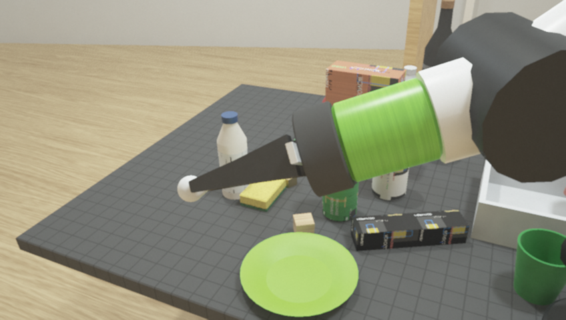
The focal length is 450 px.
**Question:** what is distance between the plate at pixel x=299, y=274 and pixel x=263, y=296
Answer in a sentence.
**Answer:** The real-world distance between the plate at pixel x=299, y=274 and pixel x=263, y=296 is approximately 7.6 centimeters.

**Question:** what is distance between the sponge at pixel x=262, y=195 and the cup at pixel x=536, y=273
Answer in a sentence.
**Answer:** The real-world distance between the sponge at pixel x=262, y=195 and the cup at pixel x=536, y=273 is approximately 46.3 centimeters.

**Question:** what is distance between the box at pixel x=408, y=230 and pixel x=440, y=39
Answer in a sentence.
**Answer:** The real-world distance between the box at pixel x=408, y=230 and pixel x=440, y=39 is approximately 54.8 centimeters.

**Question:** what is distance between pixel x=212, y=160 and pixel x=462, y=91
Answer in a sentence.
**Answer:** The real-world distance between pixel x=212, y=160 and pixel x=462, y=91 is approximately 75.6 centimeters.

